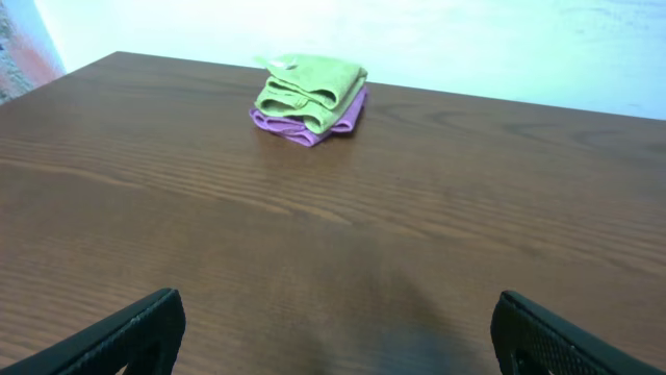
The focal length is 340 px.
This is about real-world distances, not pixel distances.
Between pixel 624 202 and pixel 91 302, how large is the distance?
0.535 metres

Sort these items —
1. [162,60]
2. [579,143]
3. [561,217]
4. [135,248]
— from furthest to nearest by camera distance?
[162,60] > [579,143] > [561,217] > [135,248]

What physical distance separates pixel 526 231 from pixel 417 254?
0.120 meters

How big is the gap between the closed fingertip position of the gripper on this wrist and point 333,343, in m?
0.166

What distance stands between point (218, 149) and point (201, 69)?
10.81 inches

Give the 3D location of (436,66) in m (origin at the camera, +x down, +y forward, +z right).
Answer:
(-0.214, 0.592, 0.178)

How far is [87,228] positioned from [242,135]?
0.203 m

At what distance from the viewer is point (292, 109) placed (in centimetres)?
41.5

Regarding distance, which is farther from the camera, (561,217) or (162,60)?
(162,60)

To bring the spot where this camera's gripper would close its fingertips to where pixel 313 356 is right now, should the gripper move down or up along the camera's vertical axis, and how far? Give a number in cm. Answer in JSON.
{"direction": "down", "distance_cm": 8.3}

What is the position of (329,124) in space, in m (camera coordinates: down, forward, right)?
(-0.078, 0.416, -0.007)

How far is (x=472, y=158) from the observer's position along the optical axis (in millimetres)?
431

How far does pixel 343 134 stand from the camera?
46.1 cm

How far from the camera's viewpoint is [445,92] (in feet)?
1.917

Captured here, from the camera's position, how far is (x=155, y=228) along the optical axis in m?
0.316

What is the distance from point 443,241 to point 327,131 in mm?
203

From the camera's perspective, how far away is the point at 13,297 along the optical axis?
256mm

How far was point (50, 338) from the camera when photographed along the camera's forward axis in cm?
23.4

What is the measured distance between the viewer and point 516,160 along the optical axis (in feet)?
1.417

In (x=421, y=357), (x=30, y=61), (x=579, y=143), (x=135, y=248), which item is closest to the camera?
(x=421, y=357)

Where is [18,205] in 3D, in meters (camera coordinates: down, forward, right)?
(0.017, 0.331, -0.314)

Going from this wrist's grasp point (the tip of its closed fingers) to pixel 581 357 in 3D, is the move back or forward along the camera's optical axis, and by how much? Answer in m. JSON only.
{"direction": "back", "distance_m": 0.033}

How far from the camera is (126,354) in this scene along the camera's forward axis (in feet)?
0.234

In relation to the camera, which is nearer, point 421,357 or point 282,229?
point 421,357

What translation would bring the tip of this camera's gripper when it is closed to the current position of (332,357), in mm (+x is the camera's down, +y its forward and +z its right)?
(84, 138, -1)

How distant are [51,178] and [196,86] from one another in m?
0.259
